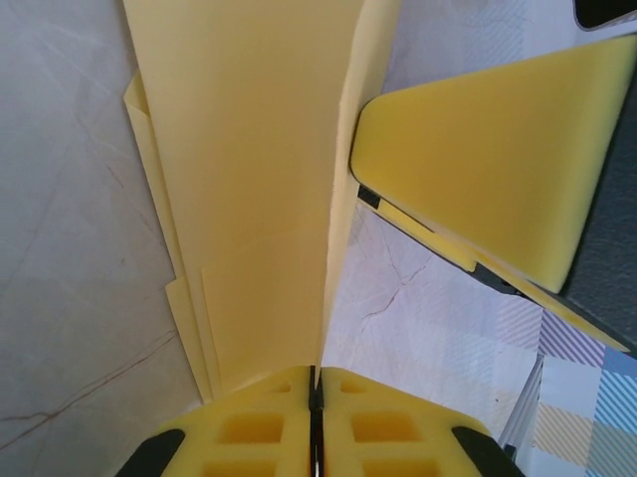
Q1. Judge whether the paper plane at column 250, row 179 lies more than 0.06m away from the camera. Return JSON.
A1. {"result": true}

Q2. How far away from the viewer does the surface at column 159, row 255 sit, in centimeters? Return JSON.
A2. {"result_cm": 8.0}

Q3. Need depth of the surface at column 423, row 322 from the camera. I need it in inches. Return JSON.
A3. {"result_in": 7.7}

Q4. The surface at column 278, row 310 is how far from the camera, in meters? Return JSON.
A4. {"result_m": 0.107}

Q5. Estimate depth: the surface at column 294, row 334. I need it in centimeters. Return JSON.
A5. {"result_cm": 11.4}

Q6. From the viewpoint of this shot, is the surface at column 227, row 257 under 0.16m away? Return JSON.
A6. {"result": true}

